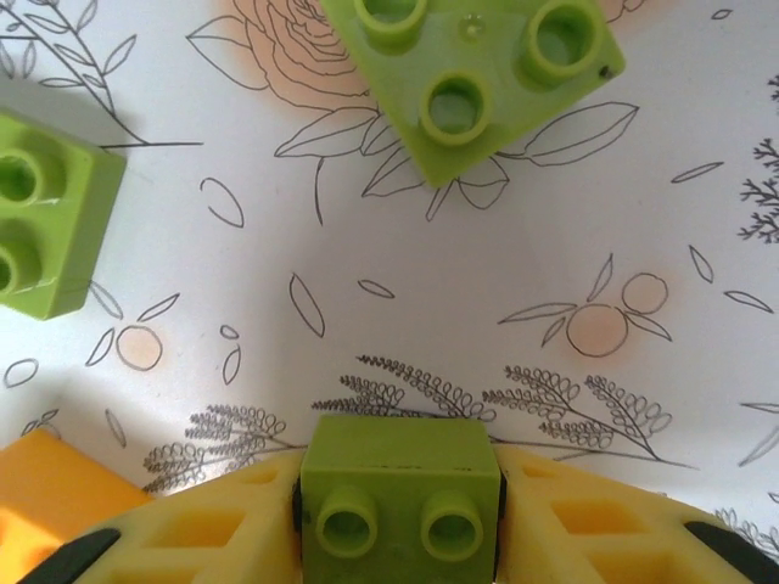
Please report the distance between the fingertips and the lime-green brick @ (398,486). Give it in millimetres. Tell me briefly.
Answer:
Roughly 18 mm.
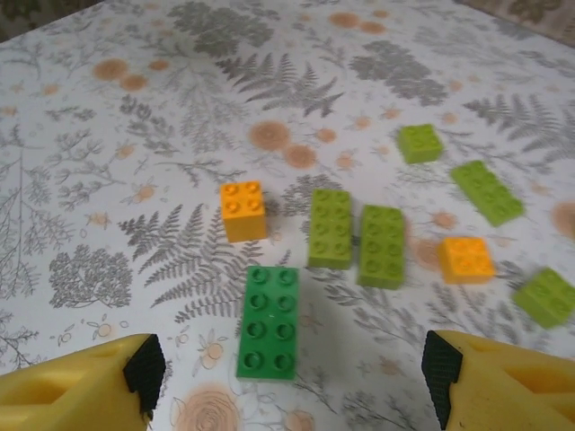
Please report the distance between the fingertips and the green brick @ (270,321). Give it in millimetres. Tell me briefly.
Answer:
Roughly 107 mm.
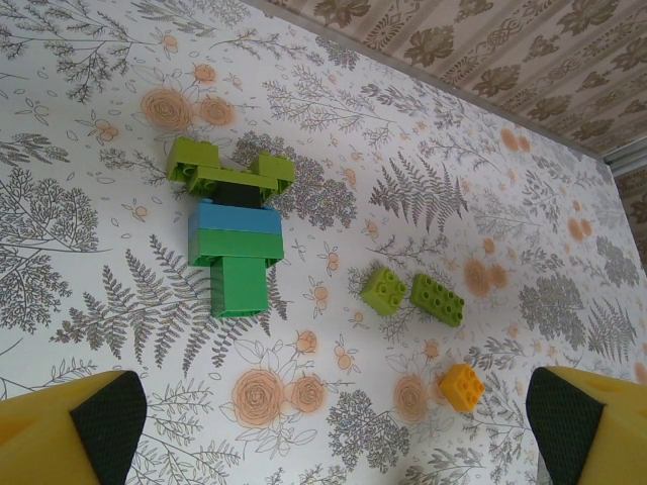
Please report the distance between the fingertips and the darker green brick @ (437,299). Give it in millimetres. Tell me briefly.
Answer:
Roughly 321 mm.
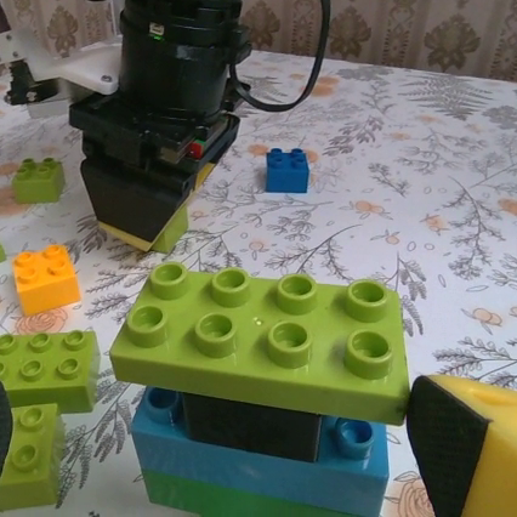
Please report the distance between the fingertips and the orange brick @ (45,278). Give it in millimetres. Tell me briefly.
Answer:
Roughly 185 mm.
